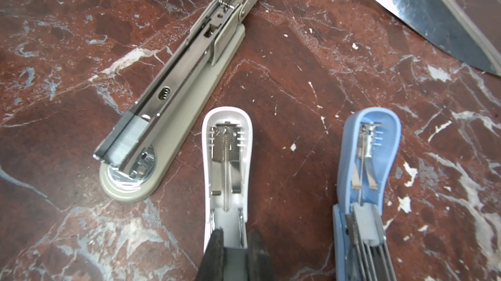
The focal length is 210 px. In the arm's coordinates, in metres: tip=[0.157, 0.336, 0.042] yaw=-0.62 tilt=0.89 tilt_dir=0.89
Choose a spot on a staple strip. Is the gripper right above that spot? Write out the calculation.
Staple strip: pixel (235, 273)
Where the gripper would land: (230, 239)
Offset right in the image ≈ 0.000 m
Offset up in the image ≈ -0.009 m
Image right, in the arm's axes = (cos(yaw), sin(yaw)) = (cos(-0.62), sin(-0.62)) = (0.814, -0.581)
Image up, in the arm's axes = (-sin(yaw), cos(yaw)) = (0.581, 0.814)
Move = offset right * image right + offset up * image up = 0.000 * (0.814, -0.581) + (-0.009) * (0.581, 0.814) = (-0.005, -0.007) m
New position = tip + move = (0.157, 0.336) + (-0.005, -0.007) = (0.152, 0.329) m
Distance to move = sqrt((-0.005)^2 + (-0.007)^2) = 0.009 m
Lined up (within 0.02 m)? 0.009 < 0.02, so yes
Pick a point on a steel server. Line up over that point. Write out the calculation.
Steel server: pixel (429, 9)
Where the gripper would land: (230, 239)
Offset right in the image ≈ 0.192 m
Offset up in the image ≈ 0.177 m
Image right, in the arm's axes = (cos(yaw), sin(yaw)) = (cos(-0.62), sin(-0.62)) = (0.814, -0.581)
Image up, in the arm's axes = (-sin(yaw), cos(yaw)) = (0.581, 0.814)
Move = offset right * image right + offset up * image up = 0.192 * (0.814, -0.581) + 0.177 * (0.581, 0.814) = (0.259, 0.033) m
New position = tip + move = (0.157, 0.336) + (0.259, 0.033) = (0.416, 0.369) m
Distance to move = sqrt(0.259^2 + 0.033^2) = 0.261 m
Lined up already (within 0.02 m)? 0.261 >= 0.02, so no
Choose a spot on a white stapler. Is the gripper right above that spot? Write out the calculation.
White stapler: pixel (225, 158)
Where the gripper would land: (230, 239)
Offset right in the image ≈ -0.002 m
Offset up in the image ≈ 0.038 m
Image right, in the arm's axes = (cos(yaw), sin(yaw)) = (cos(-0.62), sin(-0.62)) = (0.814, -0.581)
Image up, in the arm's axes = (-sin(yaw), cos(yaw)) = (0.581, 0.814)
Move = offset right * image right + offset up * image up = -0.002 * (0.814, -0.581) + 0.038 * (0.581, 0.814) = (0.020, 0.032) m
New position = tip + move = (0.157, 0.336) + (0.020, 0.032) = (0.177, 0.368) m
Distance to move = sqrt(0.020^2 + 0.032^2) = 0.038 m
Lined up (within 0.02 m)? 0.038 >= 0.02, so no
